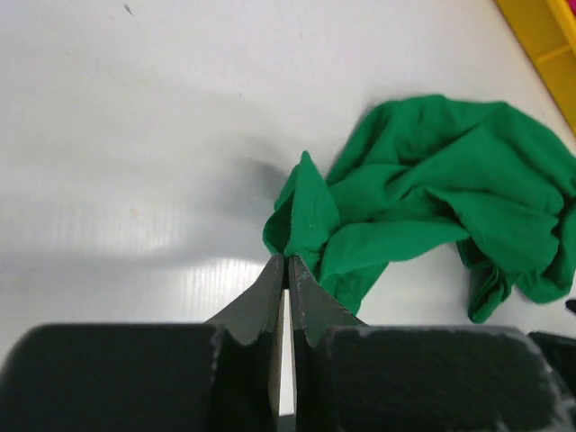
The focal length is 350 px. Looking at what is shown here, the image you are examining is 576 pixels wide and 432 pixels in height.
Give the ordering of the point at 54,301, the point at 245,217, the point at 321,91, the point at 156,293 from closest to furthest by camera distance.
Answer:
the point at 54,301
the point at 156,293
the point at 245,217
the point at 321,91

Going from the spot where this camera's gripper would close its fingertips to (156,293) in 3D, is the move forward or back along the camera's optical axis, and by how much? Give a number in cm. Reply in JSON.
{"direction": "forward", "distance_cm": 7.4}

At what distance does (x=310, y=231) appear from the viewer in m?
0.20

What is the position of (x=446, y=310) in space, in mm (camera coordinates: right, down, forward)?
(159, 91, 357)

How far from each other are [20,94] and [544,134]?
488mm

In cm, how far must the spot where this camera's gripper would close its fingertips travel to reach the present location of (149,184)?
12.4

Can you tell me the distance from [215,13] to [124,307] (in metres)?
0.21

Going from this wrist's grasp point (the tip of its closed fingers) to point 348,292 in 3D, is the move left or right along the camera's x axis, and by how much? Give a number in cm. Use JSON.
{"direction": "right", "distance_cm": 4.9}

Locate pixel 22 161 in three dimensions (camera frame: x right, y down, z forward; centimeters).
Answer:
(-14.9, -3.3, 19.4)

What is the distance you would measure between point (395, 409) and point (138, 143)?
0.759 ft

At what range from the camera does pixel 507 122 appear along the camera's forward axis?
1.230 feet

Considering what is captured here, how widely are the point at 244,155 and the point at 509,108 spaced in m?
0.30

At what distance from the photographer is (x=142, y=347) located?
32 millimetres

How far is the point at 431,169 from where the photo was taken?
1.051 ft

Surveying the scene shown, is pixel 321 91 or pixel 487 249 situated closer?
pixel 321 91

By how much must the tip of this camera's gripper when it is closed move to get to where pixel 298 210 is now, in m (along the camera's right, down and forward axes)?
(0.006, -0.023, 0.029)

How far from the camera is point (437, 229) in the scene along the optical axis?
1.021 ft

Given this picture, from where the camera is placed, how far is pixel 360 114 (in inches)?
12.52

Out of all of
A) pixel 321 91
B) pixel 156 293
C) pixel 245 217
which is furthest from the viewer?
pixel 321 91

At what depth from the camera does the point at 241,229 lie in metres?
0.25

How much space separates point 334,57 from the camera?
30.8 cm

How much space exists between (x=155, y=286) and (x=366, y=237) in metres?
0.15

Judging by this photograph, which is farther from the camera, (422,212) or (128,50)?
(422,212)

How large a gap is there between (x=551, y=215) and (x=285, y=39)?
36.0cm

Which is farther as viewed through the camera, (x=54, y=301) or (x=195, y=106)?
(x=195, y=106)

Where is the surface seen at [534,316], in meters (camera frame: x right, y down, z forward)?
(0.304, 0.118, 0.436)

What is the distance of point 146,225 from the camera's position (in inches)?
8.80
